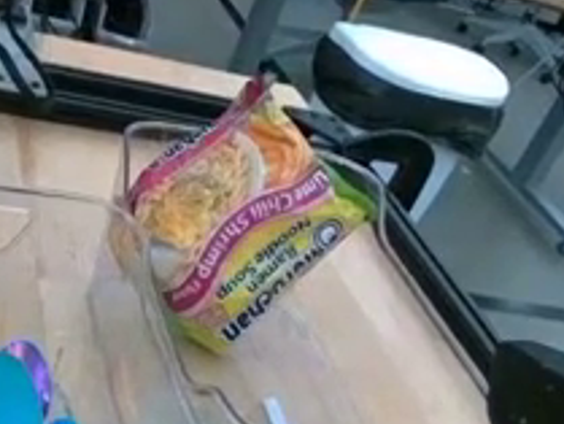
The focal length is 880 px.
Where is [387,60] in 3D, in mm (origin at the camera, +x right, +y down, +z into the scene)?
(229, -346, 2120)

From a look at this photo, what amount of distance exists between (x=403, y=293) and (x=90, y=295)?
10.16 inches

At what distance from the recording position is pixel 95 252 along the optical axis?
0.573 m

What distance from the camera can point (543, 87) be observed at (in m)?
4.011

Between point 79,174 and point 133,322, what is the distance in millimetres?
168

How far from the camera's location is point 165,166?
1.745 ft

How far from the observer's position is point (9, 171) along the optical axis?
610 mm

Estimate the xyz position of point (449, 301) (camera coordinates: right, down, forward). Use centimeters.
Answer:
(11.6, 6.5, 66.9)

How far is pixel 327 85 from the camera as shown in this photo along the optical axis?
2195mm

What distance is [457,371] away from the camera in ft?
2.033

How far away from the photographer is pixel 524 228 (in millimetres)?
3121

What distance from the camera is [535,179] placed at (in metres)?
3.358

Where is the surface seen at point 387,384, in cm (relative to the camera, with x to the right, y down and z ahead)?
(6.3, 10.9, 57.6)

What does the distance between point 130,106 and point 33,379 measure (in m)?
0.368

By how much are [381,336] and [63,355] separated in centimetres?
23.8

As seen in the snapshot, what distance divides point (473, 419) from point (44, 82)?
16.04 inches

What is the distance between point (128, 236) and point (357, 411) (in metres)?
0.172

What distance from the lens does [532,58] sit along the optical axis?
4237mm
